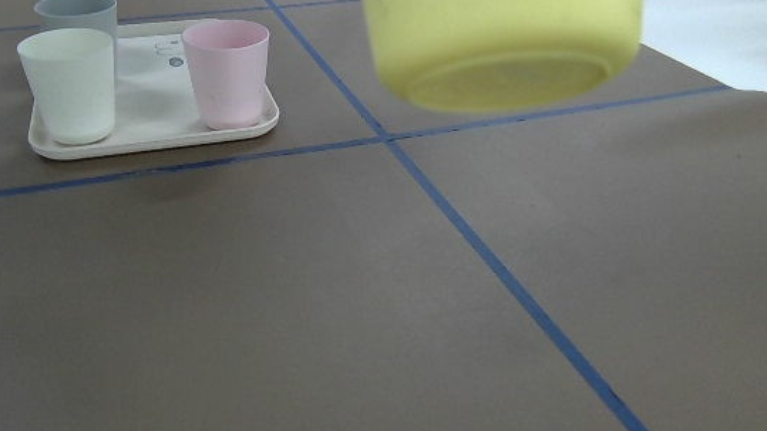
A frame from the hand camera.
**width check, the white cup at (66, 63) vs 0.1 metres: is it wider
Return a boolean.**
False

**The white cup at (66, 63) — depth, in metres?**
0.521 metres.

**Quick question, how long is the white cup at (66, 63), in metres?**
0.102 metres.

